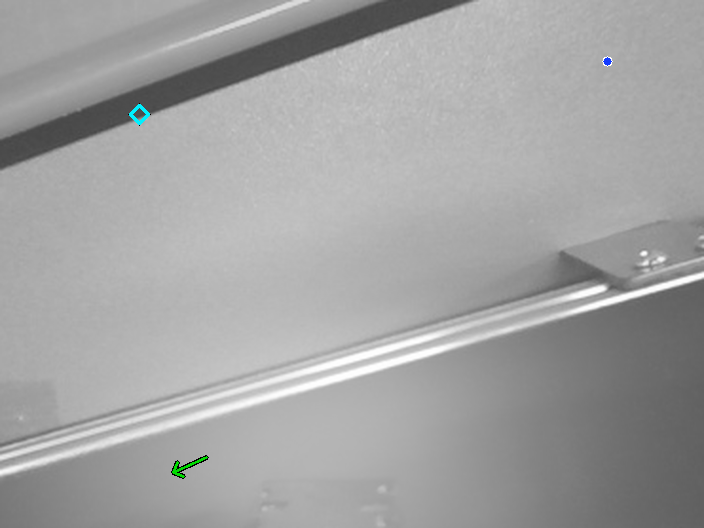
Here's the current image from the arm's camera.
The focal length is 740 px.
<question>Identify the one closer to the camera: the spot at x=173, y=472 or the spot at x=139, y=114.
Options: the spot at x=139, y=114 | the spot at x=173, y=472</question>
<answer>the spot at x=173, y=472</answer>
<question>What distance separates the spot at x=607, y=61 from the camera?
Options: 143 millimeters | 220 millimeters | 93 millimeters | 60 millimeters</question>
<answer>220 millimeters</answer>
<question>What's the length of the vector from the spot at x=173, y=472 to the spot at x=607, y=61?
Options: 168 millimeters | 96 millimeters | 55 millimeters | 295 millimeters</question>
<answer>168 millimeters</answer>
